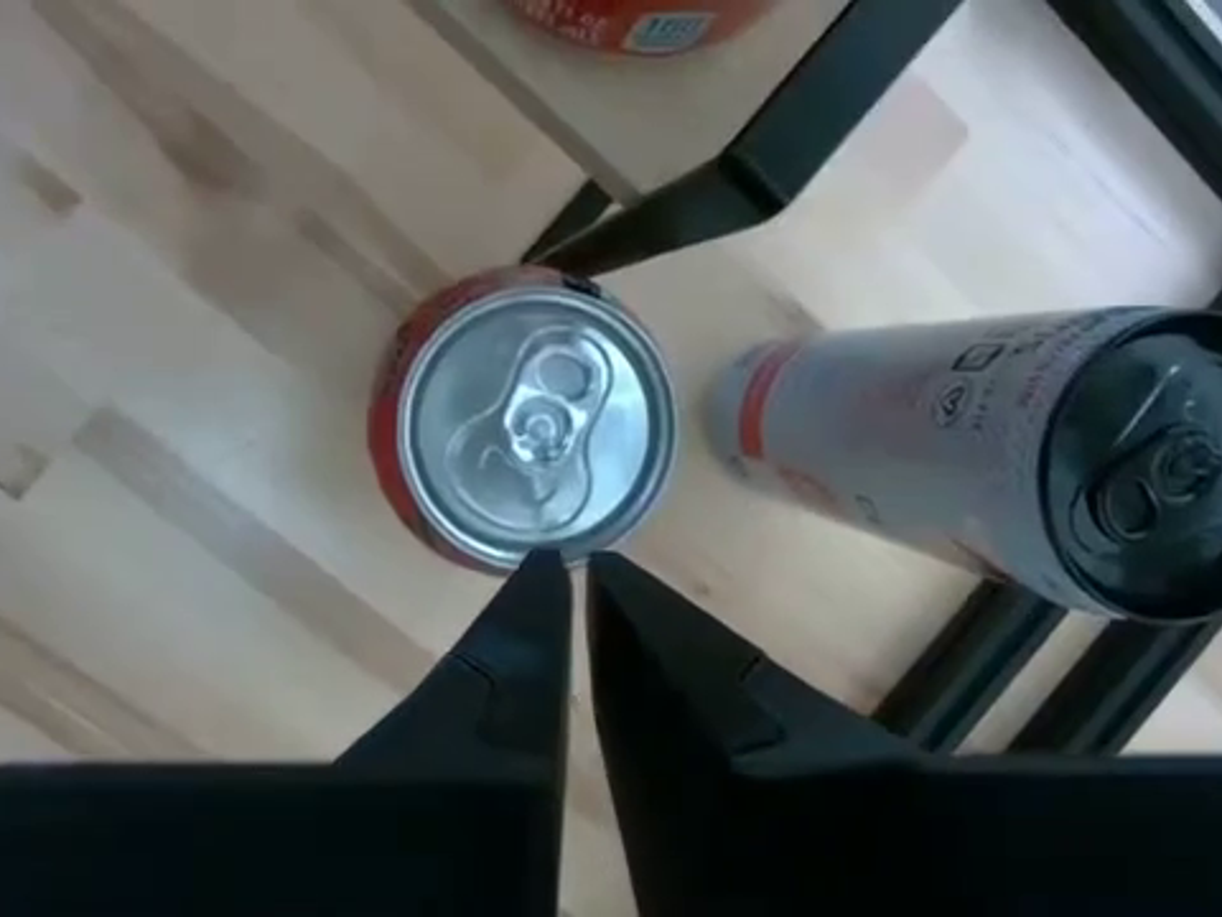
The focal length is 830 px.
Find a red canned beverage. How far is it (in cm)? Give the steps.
Position in the image: (523, 421)
Edges: (371, 437), (673, 397)
Apparent span = sqrt((673 - 371)^2 + (437 - 397)^2) = 305 px
Physical span: about 5.9 cm
Depth = focal length * physical span / apparent span = 830 * 5.9 / 305 = 16.1 cm
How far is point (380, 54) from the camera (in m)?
0.262
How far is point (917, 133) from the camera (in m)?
0.288
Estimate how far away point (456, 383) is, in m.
0.154
